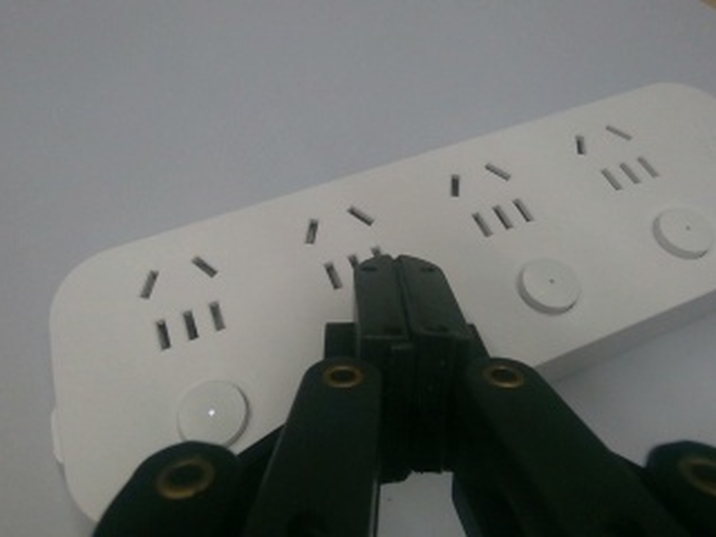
**Report the depth value at pixel (x=688, y=43).
A) 12.2 centimeters
B) 6.6 centimeters
C) 3.5 centimeters
D) 22.5 centimeters**
D) 22.5 centimeters

**nearer the camera? the power strip @ (x=450, y=245) or pixel (x=231, y=473)
A) the power strip @ (x=450, y=245)
B) pixel (x=231, y=473)**
B) pixel (x=231, y=473)

**Distance of pixel (x=553, y=63) from the lens?
A) 40.7 centimeters
B) 21.4 centimeters
C) 5.9 centimeters
D) 11.2 centimeters**
B) 21.4 centimeters

**Of pixel (x=517, y=180) and pixel (x=249, y=437), which is a longer way from the camera?
A) pixel (x=517, y=180)
B) pixel (x=249, y=437)**
A) pixel (x=517, y=180)

**How far into the scene is pixel (x=79, y=336), counting from the camera?
A) 11.0 centimeters
B) 6.5 centimeters
C) 3.9 centimeters**
A) 11.0 centimeters

